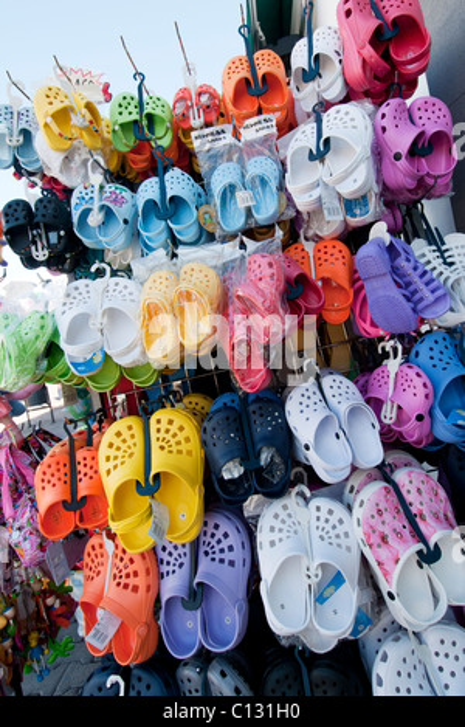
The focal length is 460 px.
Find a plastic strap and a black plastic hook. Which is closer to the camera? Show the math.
Plastic strap: at (413, 520), depth ≈ 75.9 cm
Black plastic hook: at (73, 478), depth ≈ 83.8 cm
Compare the depths: 75.9 < 83.8
Closer: plastic strap
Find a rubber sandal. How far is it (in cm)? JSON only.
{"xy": [397, 560], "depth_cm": 73.1}
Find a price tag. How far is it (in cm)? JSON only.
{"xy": [158, 521], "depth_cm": 75.2}
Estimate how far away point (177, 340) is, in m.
0.760
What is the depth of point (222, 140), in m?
0.901
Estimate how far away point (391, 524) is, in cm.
76.3
